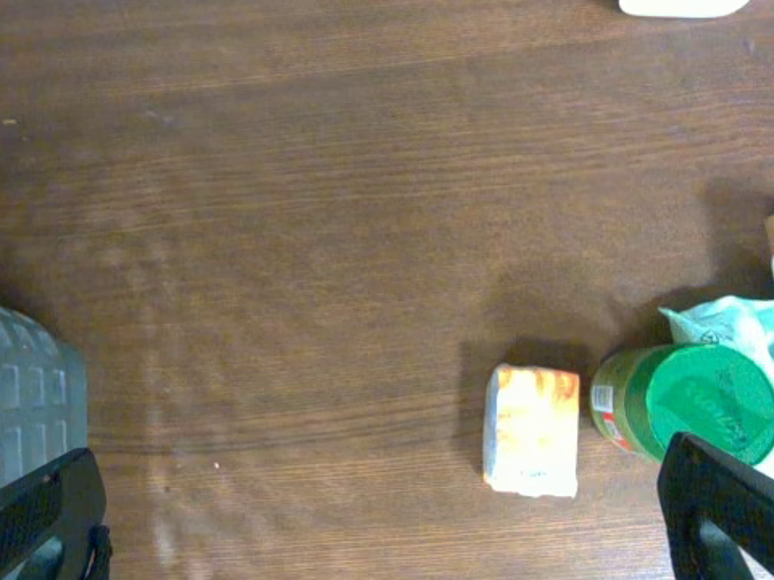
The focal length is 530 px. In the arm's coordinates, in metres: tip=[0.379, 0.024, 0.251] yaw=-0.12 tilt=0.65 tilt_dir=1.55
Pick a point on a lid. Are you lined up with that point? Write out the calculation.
Lid: at (707, 397)
Where the gripper would land if lowered vertically: (397, 416)
Offset right in the image ≈ 0.158 m
Offset up in the image ≈ 0.014 m
Image right, in the arm's axes = (cos(yaw), sin(yaw)) = (cos(-0.12), sin(-0.12)) = (0.993, -0.120)
Image up, in the arm's axes = (-sin(yaw), cos(yaw)) = (0.120, 0.993)
Move = offset right × image right + offset up × image up = 0.158 × (0.993, -0.120) + 0.014 × (0.120, 0.993) = (0.159, -0.005) m
Goal = tip + move = (0.379, 0.024) + (0.159, -0.005) = (0.538, 0.019) m
Distance to move = √(0.159² + (-0.005)²) = 0.159 m
Lined up (within 0.02 m)? 0.159 ≥ 0.02, so no
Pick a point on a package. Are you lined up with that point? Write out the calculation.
Package: at (531, 435)
Where the gripper would land if lowered vertically: (397, 416)
Offset right in the image ≈ 0.082 m
Offset up in the image ≈ -0.009 m
Image right, in the arm's axes = (cos(yaw), sin(yaw)) = (cos(-0.12), sin(-0.12)) = (0.993, -0.120)
Image up, in the arm's axes = (-sin(yaw), cos(yaw)) = (0.120, 0.993)
Move = offset right × image right + offset up × image up = 0.082 × (0.993, -0.120) + (-0.009) × (0.120, 0.993) = (0.080, -0.019) m
Goal = tip + move = (0.379, 0.024) + (0.080, -0.019) = (0.459, 0.005) m
Distance to move = √(0.080² + (-0.019)²) = 0.082 m
Lined up (within 0.02 m)? 0.082 ≥ 0.02, so no
